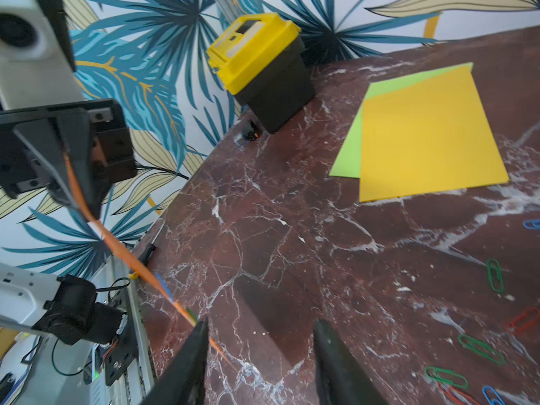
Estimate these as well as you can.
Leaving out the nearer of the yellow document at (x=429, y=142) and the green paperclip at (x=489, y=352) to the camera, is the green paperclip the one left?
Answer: no
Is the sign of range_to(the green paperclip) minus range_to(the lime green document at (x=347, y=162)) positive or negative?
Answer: negative
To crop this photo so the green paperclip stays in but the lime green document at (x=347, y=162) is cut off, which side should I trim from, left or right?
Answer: left
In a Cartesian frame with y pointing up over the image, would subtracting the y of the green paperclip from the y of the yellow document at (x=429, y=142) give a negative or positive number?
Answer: positive
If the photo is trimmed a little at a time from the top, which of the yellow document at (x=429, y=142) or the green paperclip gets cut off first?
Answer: the yellow document
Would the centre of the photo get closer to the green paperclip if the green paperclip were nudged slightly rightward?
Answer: no
